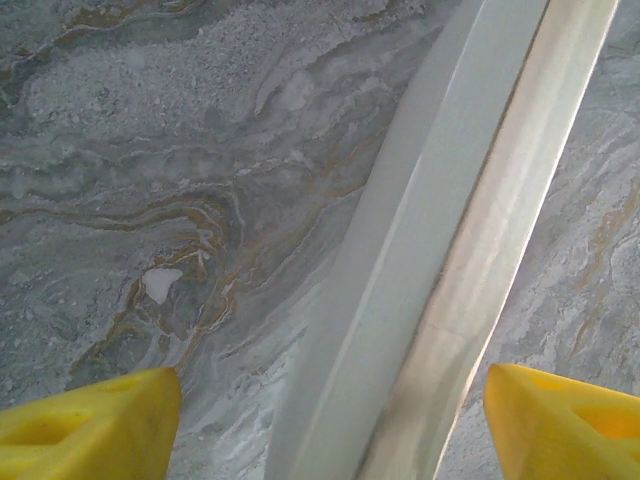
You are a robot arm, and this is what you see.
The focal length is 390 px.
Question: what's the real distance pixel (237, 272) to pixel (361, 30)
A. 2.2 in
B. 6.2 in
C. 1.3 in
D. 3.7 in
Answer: B.

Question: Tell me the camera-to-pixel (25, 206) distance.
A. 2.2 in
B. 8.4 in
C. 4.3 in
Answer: B.

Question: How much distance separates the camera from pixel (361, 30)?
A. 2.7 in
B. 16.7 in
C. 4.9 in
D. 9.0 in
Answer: D.

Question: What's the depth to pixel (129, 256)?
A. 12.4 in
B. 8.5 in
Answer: B.

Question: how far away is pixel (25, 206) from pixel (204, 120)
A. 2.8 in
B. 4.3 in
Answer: B.

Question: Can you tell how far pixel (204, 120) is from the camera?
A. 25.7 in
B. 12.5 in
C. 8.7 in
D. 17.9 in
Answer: C.

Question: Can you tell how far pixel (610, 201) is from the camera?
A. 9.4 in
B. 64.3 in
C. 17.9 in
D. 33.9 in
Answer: A.

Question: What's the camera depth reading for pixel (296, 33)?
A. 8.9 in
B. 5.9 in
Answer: A.

